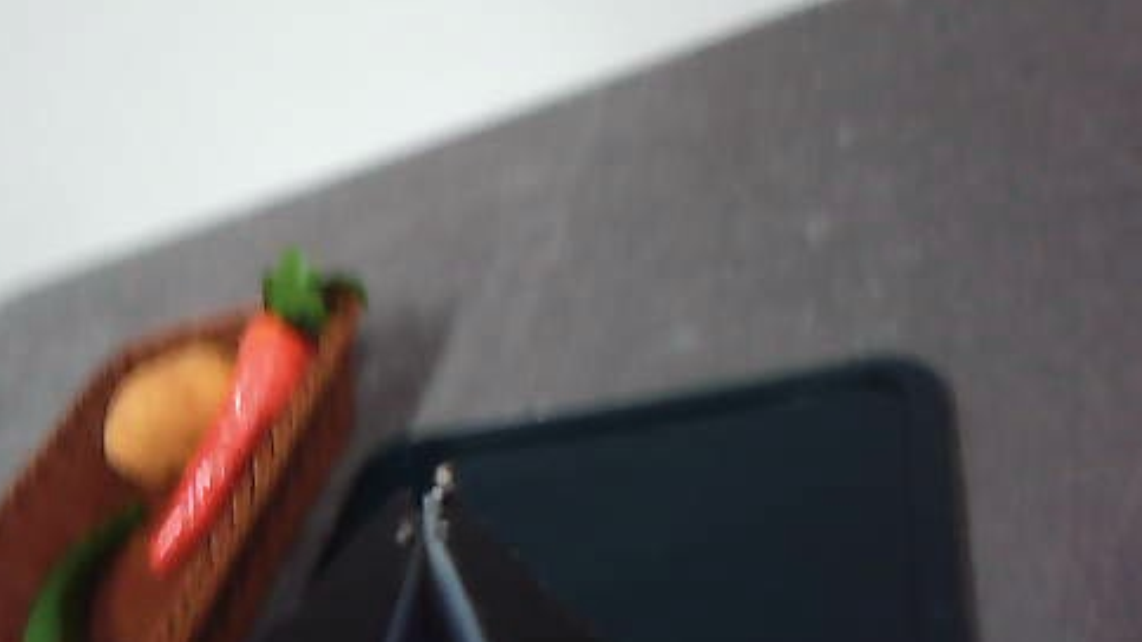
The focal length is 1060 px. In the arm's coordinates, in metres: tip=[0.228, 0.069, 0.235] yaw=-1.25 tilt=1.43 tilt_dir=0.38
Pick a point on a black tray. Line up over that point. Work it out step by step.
Black tray: at (737, 532)
Where the gripper would land: below the image
Offset right in the image ≈ 0.032 m
Offset up in the image ≈ 0.207 m
Image right, in the arm's axes = (cos(yaw), sin(yaw)) = (cos(-1.25), sin(-1.25)) = (0.315, -0.949)
Image up, in the arm's axes = (-sin(yaw), cos(yaw)) = (0.949, 0.315)
Move = offset right × image right + offset up × image up = 0.032 × (0.315, -0.949) + 0.207 × (0.949, 0.315) = (0.207, 0.035) m
Target = tip + move = (0.228, 0.069) + (0.207, 0.035) = (0.435, 0.104) m
Length of the move = √(0.207² + 0.035²) = 0.210 m
Lined up before the move (within 0.02 m)? 0.210 ≥ 0.02, so no
